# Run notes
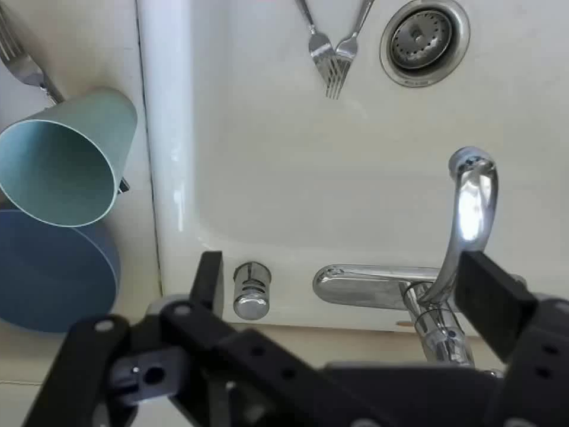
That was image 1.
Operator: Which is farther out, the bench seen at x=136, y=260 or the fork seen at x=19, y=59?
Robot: the bench
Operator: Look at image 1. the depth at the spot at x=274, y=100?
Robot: 59.6 centimeters
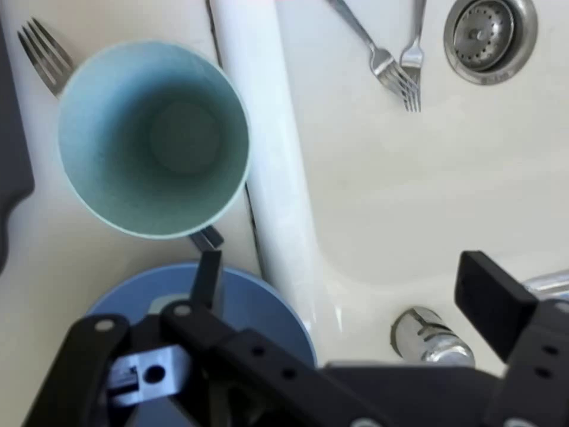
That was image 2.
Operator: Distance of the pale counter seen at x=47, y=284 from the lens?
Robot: 32.5 centimeters
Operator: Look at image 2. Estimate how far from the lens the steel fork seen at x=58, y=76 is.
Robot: 28.9 centimeters
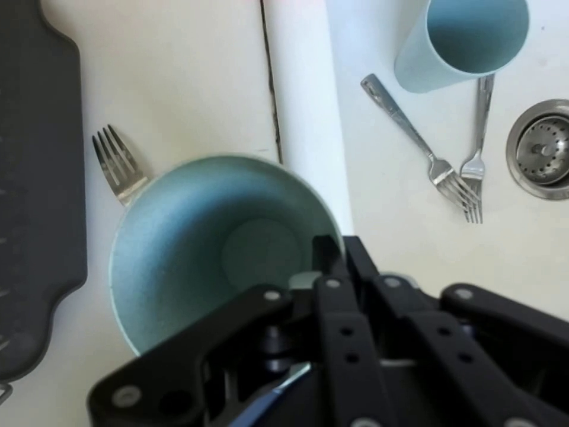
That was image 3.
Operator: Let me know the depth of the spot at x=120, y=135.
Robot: 31.4 centimeters
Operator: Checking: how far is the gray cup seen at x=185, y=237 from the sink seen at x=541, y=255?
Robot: 44.7 centimeters
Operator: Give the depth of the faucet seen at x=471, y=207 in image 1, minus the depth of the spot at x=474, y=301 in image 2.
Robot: 14.8 centimeters
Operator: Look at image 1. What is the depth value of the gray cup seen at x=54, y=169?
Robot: 36.2 centimeters
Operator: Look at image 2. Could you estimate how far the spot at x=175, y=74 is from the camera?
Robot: 23.7 centimeters
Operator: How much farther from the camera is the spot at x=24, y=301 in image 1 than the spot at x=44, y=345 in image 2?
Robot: 14.1 centimeters
